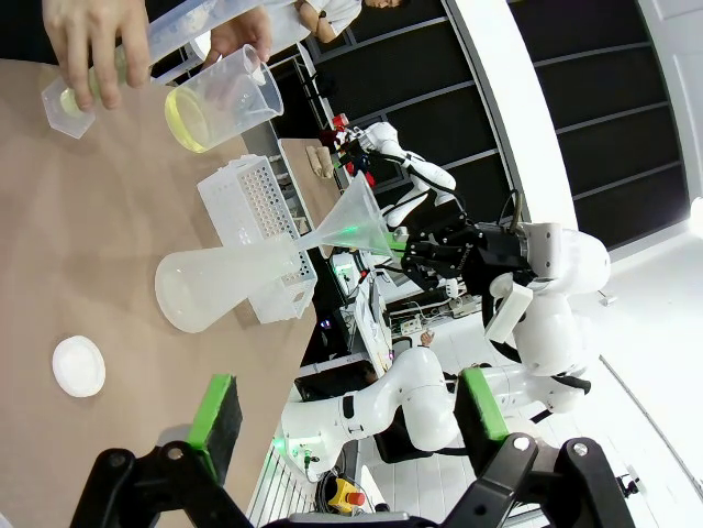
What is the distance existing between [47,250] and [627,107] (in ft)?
17.689

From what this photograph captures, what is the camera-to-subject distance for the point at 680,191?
3.994 metres

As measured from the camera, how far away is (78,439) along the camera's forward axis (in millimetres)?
255

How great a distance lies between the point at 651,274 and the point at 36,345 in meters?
5.069

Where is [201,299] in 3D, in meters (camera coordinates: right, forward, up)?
(-0.170, 0.436, -0.033)

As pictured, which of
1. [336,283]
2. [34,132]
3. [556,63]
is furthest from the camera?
[556,63]

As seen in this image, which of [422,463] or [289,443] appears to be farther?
[422,463]

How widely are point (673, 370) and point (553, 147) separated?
2.719 meters

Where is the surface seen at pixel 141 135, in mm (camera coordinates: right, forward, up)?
(-294, 487, 191)

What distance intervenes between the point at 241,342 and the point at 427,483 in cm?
274.7

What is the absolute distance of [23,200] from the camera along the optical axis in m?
0.265

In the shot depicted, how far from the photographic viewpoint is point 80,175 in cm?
35.0

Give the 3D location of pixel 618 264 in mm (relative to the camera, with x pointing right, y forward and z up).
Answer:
(3356, 4162, 84)

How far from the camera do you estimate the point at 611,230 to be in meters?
4.253

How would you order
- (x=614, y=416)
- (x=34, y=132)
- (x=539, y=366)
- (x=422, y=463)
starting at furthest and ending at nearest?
(x=422, y=463) > (x=614, y=416) > (x=539, y=366) > (x=34, y=132)

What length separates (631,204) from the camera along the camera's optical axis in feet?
13.498

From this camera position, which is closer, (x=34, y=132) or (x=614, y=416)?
(x=34, y=132)

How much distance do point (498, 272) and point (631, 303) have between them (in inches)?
162.00

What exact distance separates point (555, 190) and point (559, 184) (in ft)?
0.320

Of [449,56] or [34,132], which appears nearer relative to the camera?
[34,132]

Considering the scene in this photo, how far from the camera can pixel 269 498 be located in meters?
0.731

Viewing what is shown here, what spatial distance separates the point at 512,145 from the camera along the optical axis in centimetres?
399.1

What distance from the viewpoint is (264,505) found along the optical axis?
2.289 feet
